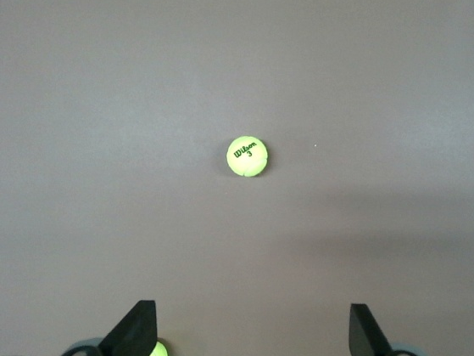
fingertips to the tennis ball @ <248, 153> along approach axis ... 384 mm
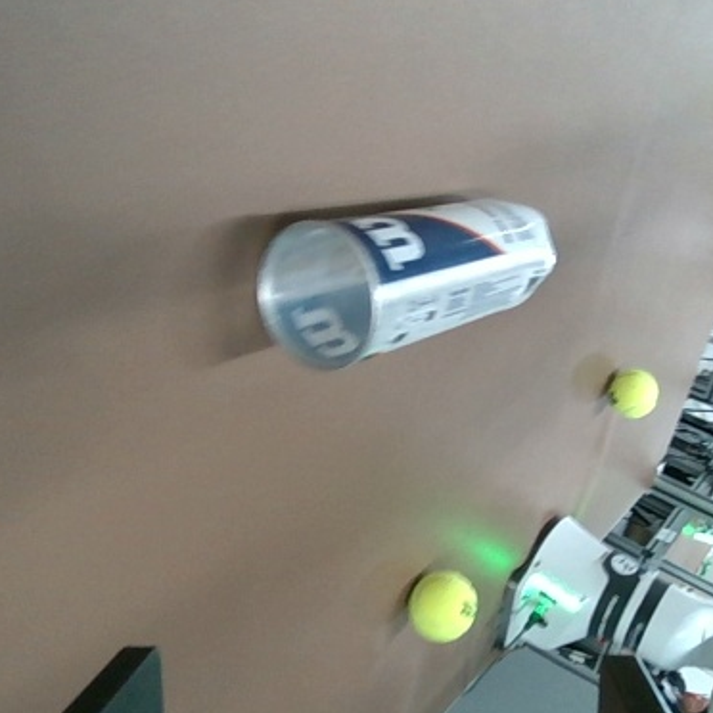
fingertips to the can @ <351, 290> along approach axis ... 223 mm
